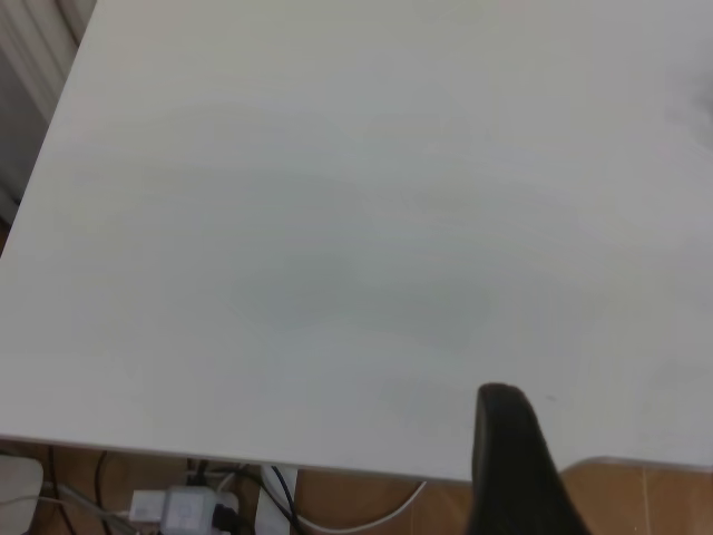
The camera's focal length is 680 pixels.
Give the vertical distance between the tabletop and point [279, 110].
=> About 0 mm.
